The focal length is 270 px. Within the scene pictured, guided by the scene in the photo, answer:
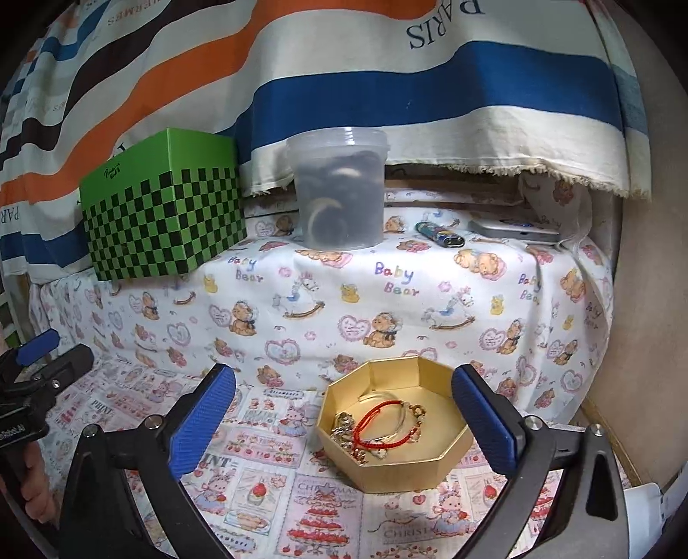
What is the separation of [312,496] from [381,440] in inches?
2.84

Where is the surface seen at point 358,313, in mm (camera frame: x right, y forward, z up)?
(12, 225, -20)

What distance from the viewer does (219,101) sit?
0.25 meters

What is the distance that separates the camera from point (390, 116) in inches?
9.24

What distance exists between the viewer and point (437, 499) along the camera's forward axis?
0.13 metres

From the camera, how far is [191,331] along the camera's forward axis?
0.830ft

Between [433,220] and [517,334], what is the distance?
15.7 cm

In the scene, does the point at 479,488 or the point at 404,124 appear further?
the point at 404,124

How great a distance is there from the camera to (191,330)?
253mm

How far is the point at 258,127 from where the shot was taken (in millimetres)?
207

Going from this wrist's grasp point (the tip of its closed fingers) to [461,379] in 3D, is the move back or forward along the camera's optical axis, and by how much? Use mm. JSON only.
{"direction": "back", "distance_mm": 36}

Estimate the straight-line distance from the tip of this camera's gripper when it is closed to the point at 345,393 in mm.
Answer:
115

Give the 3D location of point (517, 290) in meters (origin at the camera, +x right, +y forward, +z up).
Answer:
(0.155, 0.199, -0.001)

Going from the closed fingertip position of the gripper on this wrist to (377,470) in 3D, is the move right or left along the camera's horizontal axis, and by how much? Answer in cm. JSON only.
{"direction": "right", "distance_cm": 1.9}

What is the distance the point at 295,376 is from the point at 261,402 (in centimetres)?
4.6

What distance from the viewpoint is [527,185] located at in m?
0.26

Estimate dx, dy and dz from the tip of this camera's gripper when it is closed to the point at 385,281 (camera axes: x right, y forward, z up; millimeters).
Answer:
(31, 75, 43)

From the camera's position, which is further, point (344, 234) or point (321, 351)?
point (321, 351)

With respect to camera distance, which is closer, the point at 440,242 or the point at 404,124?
the point at 440,242

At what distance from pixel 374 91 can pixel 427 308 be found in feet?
0.73

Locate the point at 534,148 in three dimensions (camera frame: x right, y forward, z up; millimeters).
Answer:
(138, 133, 102)

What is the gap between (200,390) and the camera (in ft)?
0.26

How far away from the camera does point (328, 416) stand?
197 millimetres

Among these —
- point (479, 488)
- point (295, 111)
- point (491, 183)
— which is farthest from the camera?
point (491, 183)

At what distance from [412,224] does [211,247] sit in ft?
0.71

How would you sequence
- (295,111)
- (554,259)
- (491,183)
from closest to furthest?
(554,259), (295,111), (491,183)

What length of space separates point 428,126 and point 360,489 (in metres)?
0.33
